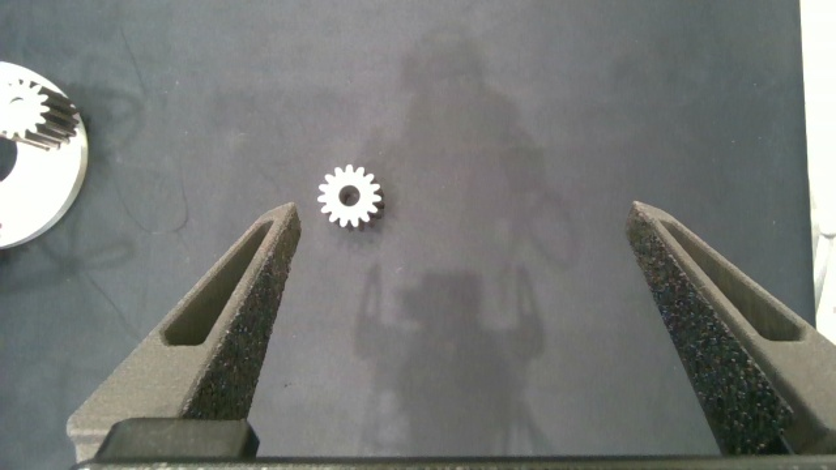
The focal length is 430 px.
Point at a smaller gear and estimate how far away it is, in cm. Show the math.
Pixel: (353, 196)
Edges: (321, 193), (382, 200)
Apparent span = √((382 − 321)² + (200 − 193)²) = 61 px
Real span ≈ 4.1 cm
Depth = focal length × real span / apparent span = 430 × 4.1 / 61 = 28.9 cm
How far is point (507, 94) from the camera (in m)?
0.315
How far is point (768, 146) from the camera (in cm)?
31.1
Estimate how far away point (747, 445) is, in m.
0.077
